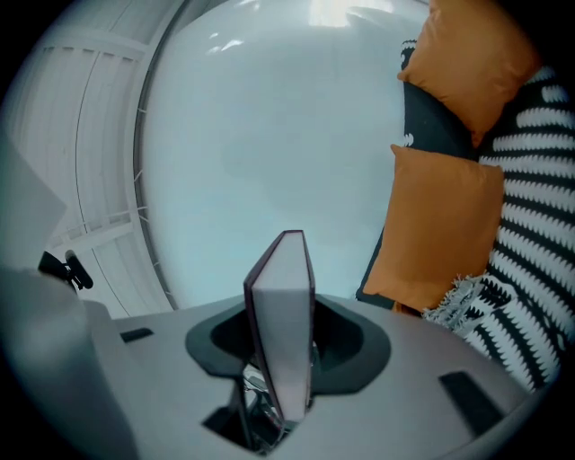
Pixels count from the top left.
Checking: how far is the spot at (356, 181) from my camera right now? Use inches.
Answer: 17.5 inches
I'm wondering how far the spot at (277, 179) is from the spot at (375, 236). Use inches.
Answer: 17.9 inches
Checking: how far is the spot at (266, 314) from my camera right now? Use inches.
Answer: 3.1 inches
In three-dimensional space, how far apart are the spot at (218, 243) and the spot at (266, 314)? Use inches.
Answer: 31.3 inches
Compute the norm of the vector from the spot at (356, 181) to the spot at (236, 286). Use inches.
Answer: 35.0 inches
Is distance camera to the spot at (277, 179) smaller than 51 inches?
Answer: yes
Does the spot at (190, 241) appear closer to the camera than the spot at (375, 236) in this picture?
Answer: no
